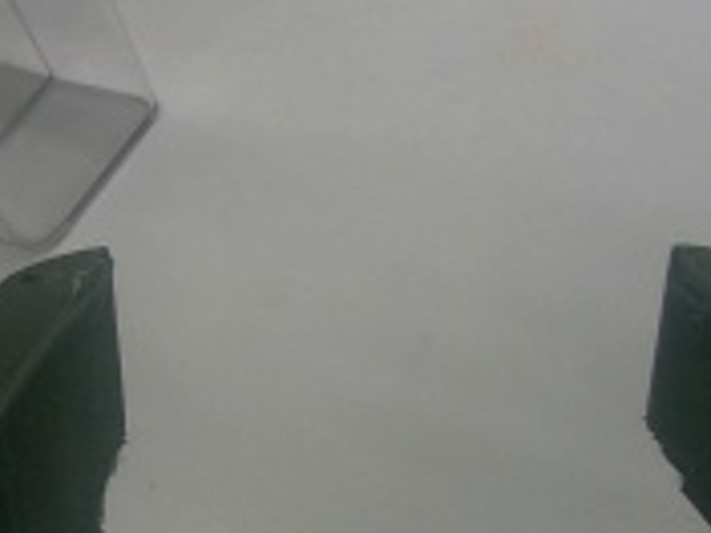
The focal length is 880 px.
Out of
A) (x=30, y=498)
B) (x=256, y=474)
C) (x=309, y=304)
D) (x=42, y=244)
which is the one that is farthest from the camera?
(x=42, y=244)

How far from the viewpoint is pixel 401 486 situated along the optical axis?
0.169 meters

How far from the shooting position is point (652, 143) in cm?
21.3

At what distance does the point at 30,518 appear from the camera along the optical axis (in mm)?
73

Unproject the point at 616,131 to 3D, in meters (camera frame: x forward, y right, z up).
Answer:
(0.218, 0.063, 0.033)

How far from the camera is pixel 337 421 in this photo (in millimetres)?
180

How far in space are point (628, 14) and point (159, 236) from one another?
13.9 centimetres

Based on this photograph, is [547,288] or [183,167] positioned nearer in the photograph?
[547,288]

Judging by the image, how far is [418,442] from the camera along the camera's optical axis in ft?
0.573

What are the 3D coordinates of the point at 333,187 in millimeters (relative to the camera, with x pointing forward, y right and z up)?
(222, -6, 19)

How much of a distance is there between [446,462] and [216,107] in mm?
127

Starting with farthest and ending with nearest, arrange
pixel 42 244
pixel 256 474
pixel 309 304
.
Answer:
1. pixel 42 244
2. pixel 309 304
3. pixel 256 474

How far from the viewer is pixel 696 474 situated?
9.2cm

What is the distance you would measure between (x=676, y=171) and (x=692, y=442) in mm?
127

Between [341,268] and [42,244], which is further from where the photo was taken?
[42,244]

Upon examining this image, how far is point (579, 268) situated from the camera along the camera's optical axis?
194mm

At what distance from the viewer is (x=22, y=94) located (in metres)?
0.208

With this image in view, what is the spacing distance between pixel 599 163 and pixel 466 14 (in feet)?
0.226

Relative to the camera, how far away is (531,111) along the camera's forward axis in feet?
0.745

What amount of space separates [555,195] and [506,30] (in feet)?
0.206

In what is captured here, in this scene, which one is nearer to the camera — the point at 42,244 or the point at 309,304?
the point at 309,304

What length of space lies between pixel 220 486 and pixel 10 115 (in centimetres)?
10.2

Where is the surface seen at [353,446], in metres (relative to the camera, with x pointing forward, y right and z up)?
(0.176, 0.000, -0.036)
